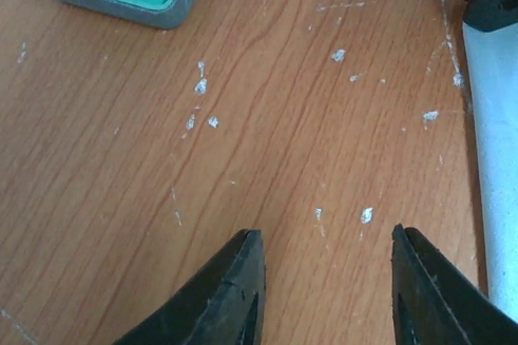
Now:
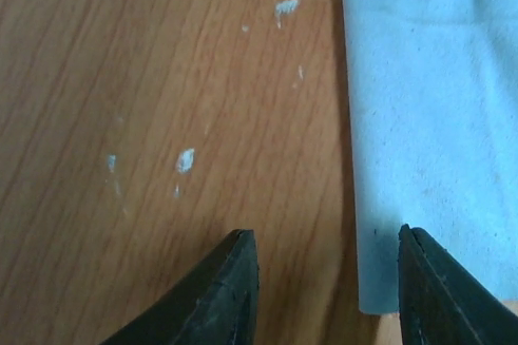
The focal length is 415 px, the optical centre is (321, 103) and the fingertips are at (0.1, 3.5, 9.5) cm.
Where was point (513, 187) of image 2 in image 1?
out of view
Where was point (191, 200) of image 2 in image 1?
[371, 243]
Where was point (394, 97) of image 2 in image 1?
[513, 182]
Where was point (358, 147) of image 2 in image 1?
[489, 214]
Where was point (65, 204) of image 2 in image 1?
[289, 239]
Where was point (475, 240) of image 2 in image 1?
out of view
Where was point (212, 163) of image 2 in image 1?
[384, 218]
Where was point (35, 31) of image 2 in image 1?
[270, 124]
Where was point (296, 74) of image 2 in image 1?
[438, 161]
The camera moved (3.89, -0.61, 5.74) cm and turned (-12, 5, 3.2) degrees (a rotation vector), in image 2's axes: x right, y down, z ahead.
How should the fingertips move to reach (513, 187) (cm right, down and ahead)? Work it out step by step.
Match in image 1: out of view, so can't triangulate
Depth by eye ≈ 10.8 cm
Right of the camera = (x - centre x) × depth / focal length = (513 - 321) × 10.8 / 415 = 5.0 cm
Down from the camera = (y - centre y) × depth / focal length = (187 - 103) × 10.8 / 415 = 2.2 cm
From the fingertips = (right, down, depth) - fingertips = (5.0, 2.2, 10.8) - (0.1, 3.5, 9.5) = (4.9, -1.3, 1.3) cm
Would the fingertips close on that exact spot? no
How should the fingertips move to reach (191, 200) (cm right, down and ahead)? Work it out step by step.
Match in image 1: (371, 243)
Lens distortion: small
Corrected for the turn = (371, 243) rotated by (12, -5, -3.2) degrees = (338, 149)
Shift in x = 338 - 191 = 147 px
Pixels from centre = 338 - 321 = 17 px
Depth = (focal length × move right - pixels from centre × move ahead) / shift = (415 × 3.89 - 17 × 5.74) / 147 = (1614.35 - 97.58) / 147 = 1516.77 / 147 = 10.3 cm
Right of the camera = (x - centre x) × depth / focal length = (191 - 321) × 10.3 / 415 = -3.2 cm
Down from the camera = (y - centre y) × depth / focal length = (200 - 103) × 10.3 / 415 = 2.4 cm
From the fingertips = (right, down, depth) - fingertips = (-3.2, 2.4, 10.3) - (0.1, 3.5, 9.5) = (-3.3, -1.1, 0.8) cm
Would the fingertips close on that exact spot? maybe
